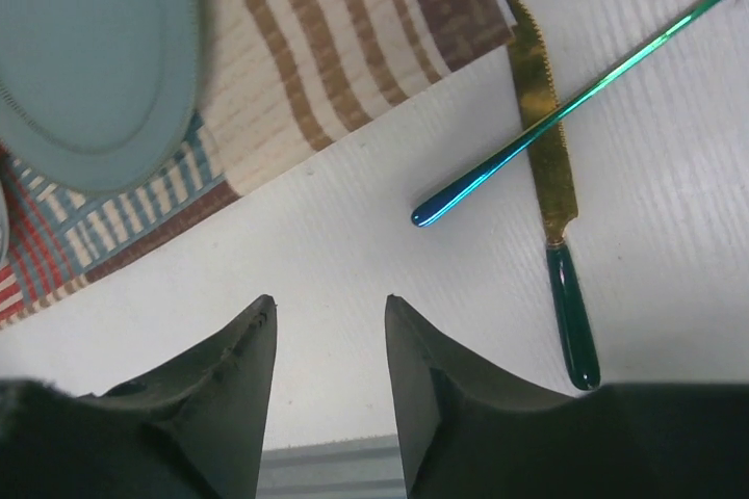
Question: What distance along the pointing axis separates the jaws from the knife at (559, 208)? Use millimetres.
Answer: roughly 69mm

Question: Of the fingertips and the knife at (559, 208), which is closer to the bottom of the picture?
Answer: the fingertips

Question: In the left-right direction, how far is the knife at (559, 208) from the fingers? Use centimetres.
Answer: 10.7cm to the right

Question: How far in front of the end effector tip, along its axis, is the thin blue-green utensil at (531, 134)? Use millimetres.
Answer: roughly 90mm

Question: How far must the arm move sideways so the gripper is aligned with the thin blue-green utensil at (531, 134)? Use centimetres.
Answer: 9.1cm to the right

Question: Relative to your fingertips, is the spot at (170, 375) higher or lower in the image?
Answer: lower

